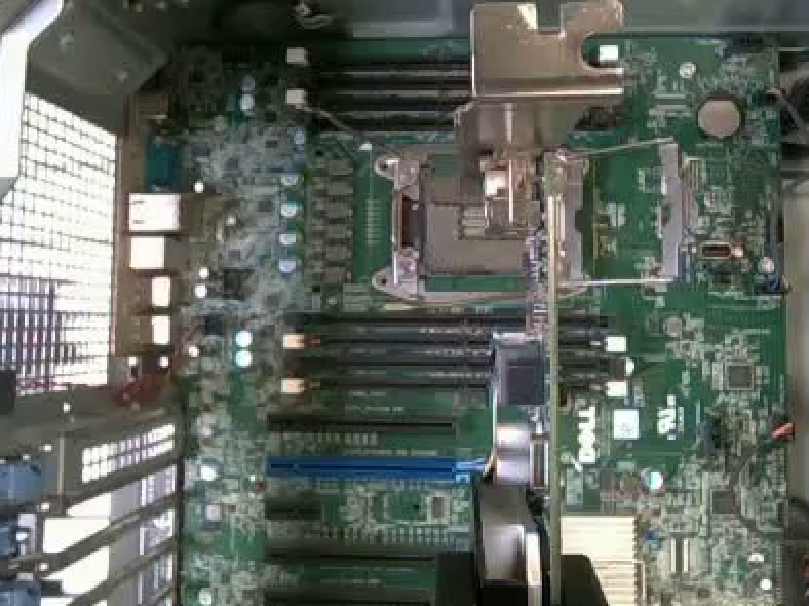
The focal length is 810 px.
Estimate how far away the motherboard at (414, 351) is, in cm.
37.6
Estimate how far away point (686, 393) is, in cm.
37.0
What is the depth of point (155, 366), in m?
0.377
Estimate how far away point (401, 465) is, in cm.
37.9
